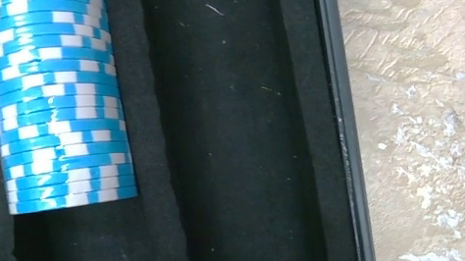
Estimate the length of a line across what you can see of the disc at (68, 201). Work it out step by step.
Physical size ≈ 3.6 cm
Edges: (10, 209), (136, 192)
Size in the image = √((136 - 10)² + (209 - 192)²) = 127 px
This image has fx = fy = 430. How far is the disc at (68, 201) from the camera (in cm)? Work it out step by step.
Depth = focal length × physical size / size in the image = 430 × 3.6 / 127 = 12.2 cm
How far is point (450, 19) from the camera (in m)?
0.170
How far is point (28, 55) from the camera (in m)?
0.116
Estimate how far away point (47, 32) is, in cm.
11.6
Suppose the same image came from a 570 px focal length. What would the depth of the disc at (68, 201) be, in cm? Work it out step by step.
Depth = focal length × physical size / size in the image = 570 × 3.6 / 127 = 16.2 cm
